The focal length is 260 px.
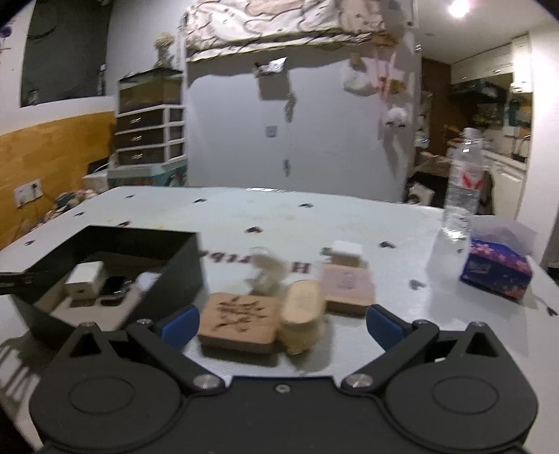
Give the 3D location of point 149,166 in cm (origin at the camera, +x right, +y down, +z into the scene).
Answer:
(-61.4, -34.2, 102.1)

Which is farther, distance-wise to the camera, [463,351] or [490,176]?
[490,176]

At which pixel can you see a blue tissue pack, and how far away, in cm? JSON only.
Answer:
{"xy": [496, 269], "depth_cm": 27.0}

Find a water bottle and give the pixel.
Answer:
[463, 182]

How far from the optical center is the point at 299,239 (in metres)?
0.424

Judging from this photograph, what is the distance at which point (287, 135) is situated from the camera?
1.127 m

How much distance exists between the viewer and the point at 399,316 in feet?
0.853

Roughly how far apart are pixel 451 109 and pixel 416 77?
2265 mm

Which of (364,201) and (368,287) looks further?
(364,201)

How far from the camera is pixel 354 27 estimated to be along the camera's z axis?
2.621ft

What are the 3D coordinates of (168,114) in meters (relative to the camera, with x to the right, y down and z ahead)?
(-0.537, -0.587, 1.010)

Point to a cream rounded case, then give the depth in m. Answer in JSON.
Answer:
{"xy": [302, 311], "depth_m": 0.217}

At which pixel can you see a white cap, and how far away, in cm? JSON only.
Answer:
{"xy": [347, 251], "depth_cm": 33.7}

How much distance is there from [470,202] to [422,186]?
2.236ft

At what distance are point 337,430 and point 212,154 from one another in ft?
4.377

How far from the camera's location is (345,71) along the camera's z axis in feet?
3.071

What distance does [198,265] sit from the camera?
0.287 m

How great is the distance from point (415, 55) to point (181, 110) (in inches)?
45.25

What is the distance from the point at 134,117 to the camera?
0.975m

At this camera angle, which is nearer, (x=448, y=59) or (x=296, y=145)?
(x=296, y=145)

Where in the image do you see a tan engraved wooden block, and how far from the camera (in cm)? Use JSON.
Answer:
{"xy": [239, 322], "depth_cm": 22.8}

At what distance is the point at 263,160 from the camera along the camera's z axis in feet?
3.934
